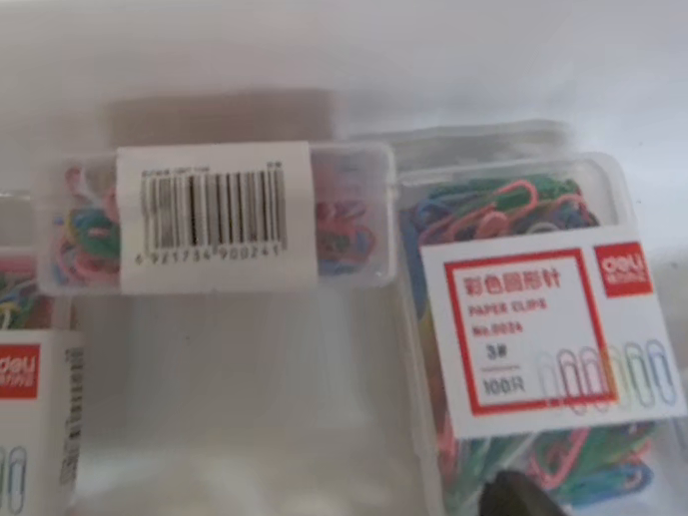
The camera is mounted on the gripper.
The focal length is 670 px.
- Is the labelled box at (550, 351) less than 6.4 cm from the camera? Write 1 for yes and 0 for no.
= 0
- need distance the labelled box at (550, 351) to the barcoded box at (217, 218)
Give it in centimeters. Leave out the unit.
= 7.3
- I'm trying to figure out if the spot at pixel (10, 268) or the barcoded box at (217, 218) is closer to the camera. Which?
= barcoded box at (217, 218)
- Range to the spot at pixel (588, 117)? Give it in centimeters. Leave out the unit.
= 15.7
